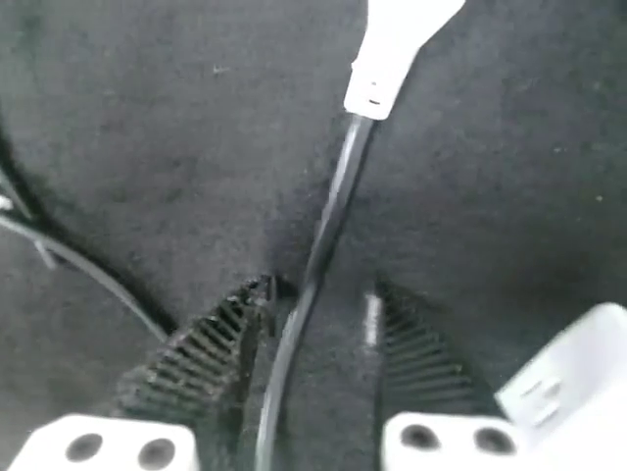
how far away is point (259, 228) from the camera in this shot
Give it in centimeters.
11.2 cm
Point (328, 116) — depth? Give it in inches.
3.9 in
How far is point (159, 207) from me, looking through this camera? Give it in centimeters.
11.2 cm
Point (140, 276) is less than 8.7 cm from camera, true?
no
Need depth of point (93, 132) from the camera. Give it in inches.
4.2 in
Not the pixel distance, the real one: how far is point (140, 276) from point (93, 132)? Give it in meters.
0.039 m
